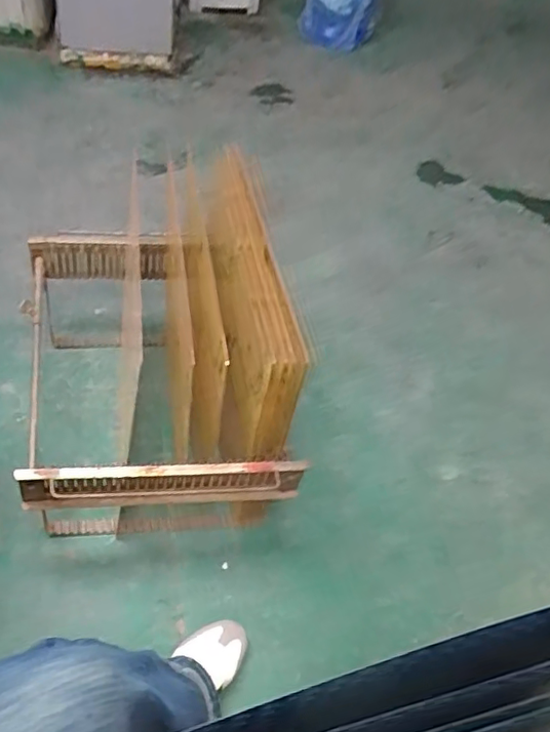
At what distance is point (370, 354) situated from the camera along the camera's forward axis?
1390 millimetres

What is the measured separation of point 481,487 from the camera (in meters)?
1.180

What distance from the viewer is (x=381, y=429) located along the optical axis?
123.4 centimetres

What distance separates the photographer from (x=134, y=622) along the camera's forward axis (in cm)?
86.7

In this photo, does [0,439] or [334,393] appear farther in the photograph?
[334,393]

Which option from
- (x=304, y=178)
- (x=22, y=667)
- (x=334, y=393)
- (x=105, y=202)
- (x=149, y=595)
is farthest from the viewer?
(x=304, y=178)

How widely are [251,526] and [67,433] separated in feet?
1.291

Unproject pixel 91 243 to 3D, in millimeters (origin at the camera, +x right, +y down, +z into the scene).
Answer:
(-338, -218, 1138)

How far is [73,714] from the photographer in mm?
386

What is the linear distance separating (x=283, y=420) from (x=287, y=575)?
30.9cm

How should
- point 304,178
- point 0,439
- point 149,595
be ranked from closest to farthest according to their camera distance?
point 149,595, point 0,439, point 304,178

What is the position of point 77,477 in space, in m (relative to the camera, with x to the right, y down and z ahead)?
(-0.271, 0.152, 0.795)

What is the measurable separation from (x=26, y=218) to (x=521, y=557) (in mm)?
1290

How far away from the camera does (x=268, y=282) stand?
2.883 ft

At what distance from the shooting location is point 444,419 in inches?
50.19

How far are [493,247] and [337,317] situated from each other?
56.5 centimetres

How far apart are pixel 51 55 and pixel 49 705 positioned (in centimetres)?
195.3

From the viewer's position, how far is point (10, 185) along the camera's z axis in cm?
142.7

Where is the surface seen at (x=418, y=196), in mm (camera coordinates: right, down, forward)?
(381, -448, 1868)

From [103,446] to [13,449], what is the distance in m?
0.166

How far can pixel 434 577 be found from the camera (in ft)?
3.354

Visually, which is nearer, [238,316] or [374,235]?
[238,316]
